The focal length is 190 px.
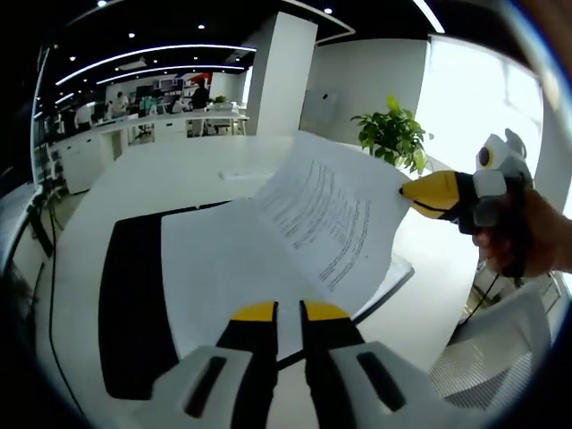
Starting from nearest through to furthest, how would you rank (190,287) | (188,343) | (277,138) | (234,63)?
(188,343)
(190,287)
(277,138)
(234,63)

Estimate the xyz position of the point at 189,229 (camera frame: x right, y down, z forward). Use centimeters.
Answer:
(-16.6, 2.5, 28.8)

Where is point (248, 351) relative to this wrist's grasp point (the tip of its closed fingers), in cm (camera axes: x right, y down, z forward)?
(-1.8, -0.7, -6.0)

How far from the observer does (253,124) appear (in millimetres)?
2689

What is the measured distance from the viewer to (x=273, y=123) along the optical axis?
2.721 meters

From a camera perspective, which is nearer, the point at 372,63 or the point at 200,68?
the point at 372,63

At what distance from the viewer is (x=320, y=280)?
0.774 ft

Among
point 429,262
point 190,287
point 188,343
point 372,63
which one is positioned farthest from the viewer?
point 372,63

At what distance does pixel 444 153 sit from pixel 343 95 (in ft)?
6.148

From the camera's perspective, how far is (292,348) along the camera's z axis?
0.160 m

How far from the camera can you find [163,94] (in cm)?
319.1

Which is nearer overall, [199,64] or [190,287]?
[190,287]

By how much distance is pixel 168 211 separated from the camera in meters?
0.321

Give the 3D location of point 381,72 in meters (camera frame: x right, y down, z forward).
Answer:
(1.389, -2.122, 1.964)

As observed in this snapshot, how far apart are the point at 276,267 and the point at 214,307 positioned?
0.100 m

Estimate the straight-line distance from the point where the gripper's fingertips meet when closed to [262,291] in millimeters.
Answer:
112

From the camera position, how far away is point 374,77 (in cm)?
207.1

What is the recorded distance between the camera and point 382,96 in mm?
2094

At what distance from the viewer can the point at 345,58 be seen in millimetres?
2342

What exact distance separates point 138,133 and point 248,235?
550.7 cm

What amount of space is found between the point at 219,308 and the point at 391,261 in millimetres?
277

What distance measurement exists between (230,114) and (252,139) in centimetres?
178.9

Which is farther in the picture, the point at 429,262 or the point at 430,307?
the point at 429,262

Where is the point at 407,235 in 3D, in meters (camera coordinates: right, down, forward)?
(0.282, 0.050, 0.383)

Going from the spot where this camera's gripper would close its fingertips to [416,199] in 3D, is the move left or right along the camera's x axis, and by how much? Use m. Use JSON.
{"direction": "right", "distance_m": 0.097}

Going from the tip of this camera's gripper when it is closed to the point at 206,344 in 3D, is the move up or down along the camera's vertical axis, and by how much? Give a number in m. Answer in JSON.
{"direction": "down", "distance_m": 0.075}

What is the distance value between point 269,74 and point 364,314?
295.0cm
